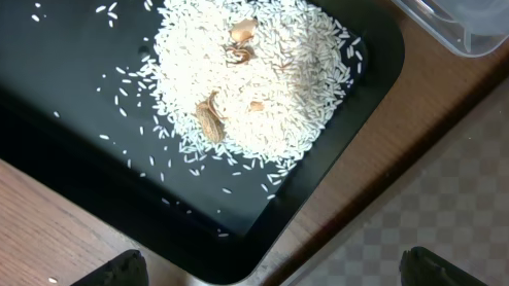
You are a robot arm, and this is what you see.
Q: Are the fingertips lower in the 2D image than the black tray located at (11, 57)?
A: yes
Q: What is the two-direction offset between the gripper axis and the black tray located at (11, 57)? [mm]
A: 175 mm left / 29 mm up
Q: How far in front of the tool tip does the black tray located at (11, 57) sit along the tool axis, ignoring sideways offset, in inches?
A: ~6.2 in
